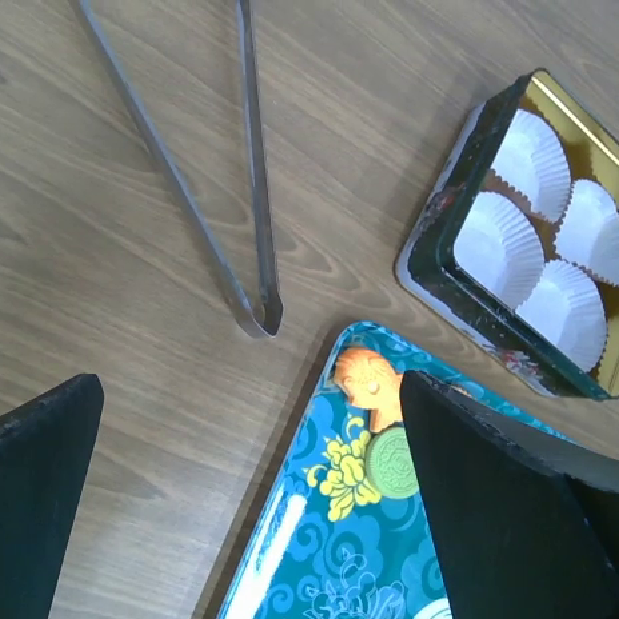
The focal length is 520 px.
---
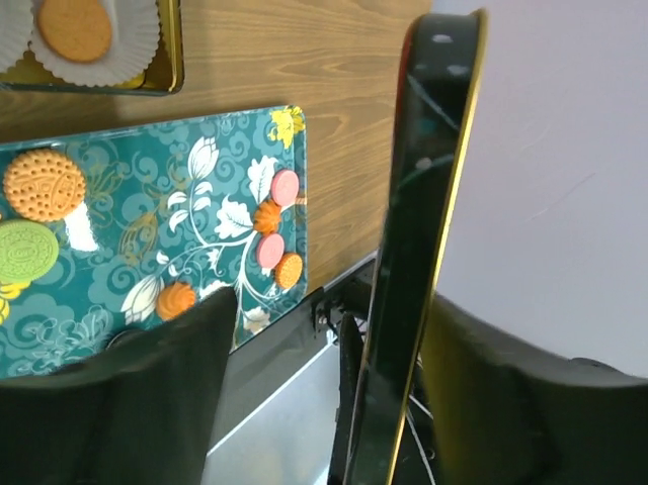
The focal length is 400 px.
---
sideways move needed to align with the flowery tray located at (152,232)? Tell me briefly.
About 153 millimeters to the left, I think.
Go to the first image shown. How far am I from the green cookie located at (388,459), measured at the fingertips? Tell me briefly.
Approximately 206 millimeters.
